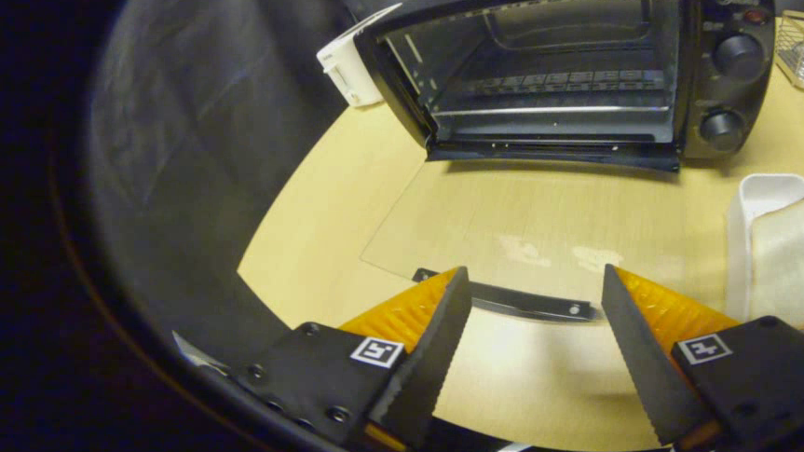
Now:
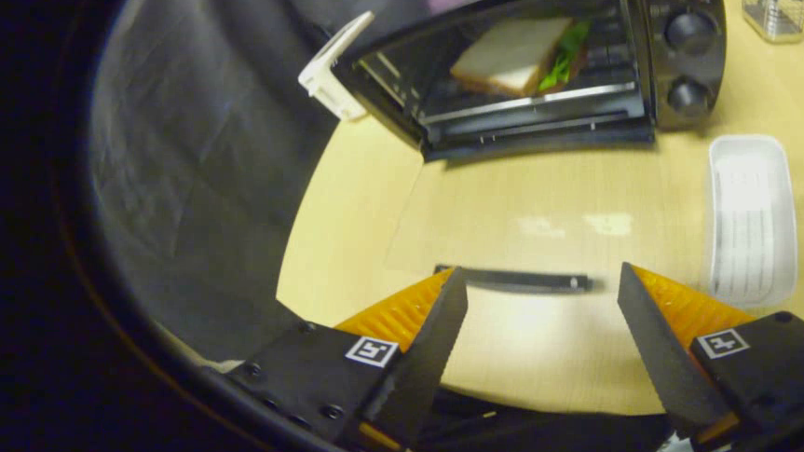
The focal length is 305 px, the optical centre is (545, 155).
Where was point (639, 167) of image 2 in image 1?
[657, 199]
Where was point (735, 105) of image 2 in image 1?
[760, 148]
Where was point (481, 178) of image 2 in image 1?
[483, 186]
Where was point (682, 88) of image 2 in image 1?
[718, 116]
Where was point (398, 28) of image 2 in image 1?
[432, 6]
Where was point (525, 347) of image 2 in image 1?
[498, 376]
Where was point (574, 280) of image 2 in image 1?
[575, 306]
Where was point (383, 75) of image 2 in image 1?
[405, 57]
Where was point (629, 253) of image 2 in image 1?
hidden
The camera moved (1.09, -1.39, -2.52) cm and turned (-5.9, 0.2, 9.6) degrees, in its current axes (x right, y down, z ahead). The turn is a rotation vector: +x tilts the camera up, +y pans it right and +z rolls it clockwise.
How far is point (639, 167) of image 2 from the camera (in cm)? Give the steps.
Same point in image 1: (657, 199)
Lens distortion: too large to triangulate
Depth ≈ 28.5 cm
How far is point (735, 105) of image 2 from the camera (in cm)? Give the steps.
Same point in image 1: (760, 148)
Lens distortion: too large to triangulate
Depth ≈ 29.3 cm
